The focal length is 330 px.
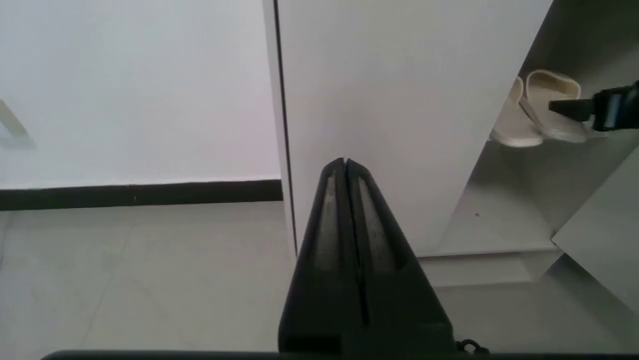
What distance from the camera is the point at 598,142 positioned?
1.503 feet

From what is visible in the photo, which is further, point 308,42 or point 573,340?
point 573,340

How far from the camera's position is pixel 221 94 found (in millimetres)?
568

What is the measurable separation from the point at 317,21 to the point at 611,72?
45.7 centimetres

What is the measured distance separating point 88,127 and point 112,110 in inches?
2.61

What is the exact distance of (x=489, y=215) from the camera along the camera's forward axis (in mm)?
565

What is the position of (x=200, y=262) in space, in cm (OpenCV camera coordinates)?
(-23.3, 15.8, 64.8)

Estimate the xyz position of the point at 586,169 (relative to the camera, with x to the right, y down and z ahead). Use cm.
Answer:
(40.5, -2.1, 47.9)

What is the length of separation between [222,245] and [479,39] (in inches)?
22.68

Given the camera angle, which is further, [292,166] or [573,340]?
[573,340]

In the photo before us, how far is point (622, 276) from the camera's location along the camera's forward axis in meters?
0.438

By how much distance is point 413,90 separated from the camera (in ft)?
0.991

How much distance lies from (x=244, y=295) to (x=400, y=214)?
0.347 m

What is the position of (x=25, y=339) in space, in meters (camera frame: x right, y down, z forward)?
(-0.508, 0.272, 0.564)

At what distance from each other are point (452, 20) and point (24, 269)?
2.783ft

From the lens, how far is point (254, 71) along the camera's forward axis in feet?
1.775

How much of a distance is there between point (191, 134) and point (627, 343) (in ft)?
2.837

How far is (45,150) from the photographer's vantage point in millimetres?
632

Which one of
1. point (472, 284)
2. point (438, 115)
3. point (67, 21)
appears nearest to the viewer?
point (438, 115)

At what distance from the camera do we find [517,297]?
2.002 ft

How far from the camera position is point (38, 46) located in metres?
0.504

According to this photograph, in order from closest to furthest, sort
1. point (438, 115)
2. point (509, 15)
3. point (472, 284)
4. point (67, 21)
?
point (509, 15) < point (438, 115) < point (67, 21) < point (472, 284)

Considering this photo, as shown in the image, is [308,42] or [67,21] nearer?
[308,42]
